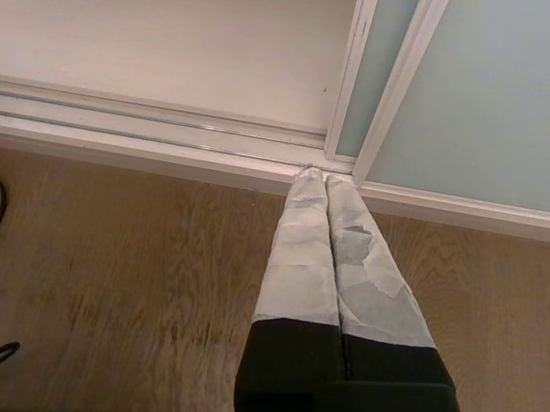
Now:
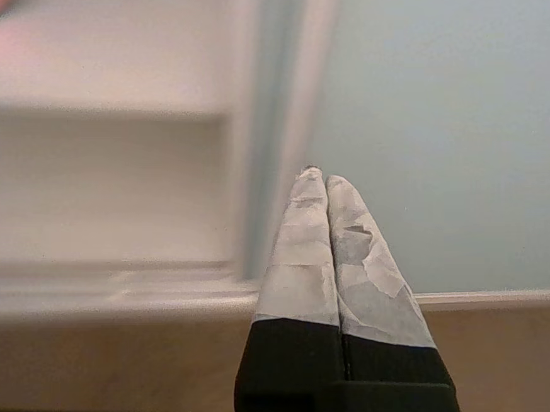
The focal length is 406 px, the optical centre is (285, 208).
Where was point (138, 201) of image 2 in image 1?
[227, 47]
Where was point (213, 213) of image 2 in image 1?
[314, 73]
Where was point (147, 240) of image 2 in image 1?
[231, 91]
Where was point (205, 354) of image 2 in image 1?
hidden
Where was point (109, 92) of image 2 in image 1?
out of view
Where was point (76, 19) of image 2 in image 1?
out of view
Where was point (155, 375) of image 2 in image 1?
[219, 244]
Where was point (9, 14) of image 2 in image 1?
out of view
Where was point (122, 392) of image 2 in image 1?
[182, 254]
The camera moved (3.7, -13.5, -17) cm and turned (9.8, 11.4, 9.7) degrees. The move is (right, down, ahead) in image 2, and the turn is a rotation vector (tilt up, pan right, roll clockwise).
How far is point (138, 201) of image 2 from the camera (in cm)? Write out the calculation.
Same point in image 1: (227, 47)
Lens distortion: small
Corrected for the turn = (227, 47) rotated by (-9.8, -11.4, -9.7) degrees = (125, 135)
Disparity in y = 135 - 201 = -66 px
Pixels from centre = 135 - 208 = -73 px
Depth = (focal length * move down - pixels from centre * move ahead) / disparity = (406 * (-13.5) - (-73) * (-17)) / (-66) = (-5481 - 1241) / (-66) = -6722 / (-66) = 101.8 cm
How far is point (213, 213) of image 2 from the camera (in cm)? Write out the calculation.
Same point in image 1: (314, 73)
Lens distortion: small
Corrected for the turn = (314, 73) rotated by (-9.8, -11.4, -9.7) degrees = (217, 149)
Disparity in y = 149 - 213 = -64 px
Pixels from centre = 149 - 208 = -59 px
Depth = (focal length * move down - pixels from centre * move ahead) / disparity = (406 * (-13.5) - (-59) * (-17)) / (-64) = (-5481 - 1003) / (-64) = -6484 / (-64) = 101.3 cm
